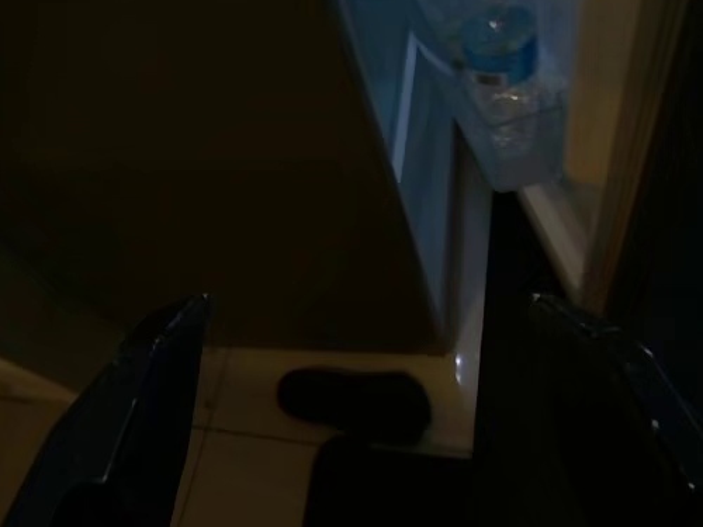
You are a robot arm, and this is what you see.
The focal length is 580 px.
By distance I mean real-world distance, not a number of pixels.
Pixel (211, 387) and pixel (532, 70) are 63 cm apart.
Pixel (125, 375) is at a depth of 8 cm.
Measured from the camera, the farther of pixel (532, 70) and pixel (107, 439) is pixel (532, 70).
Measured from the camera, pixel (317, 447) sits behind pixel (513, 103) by 30 cm.
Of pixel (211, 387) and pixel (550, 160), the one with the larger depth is pixel (211, 387).
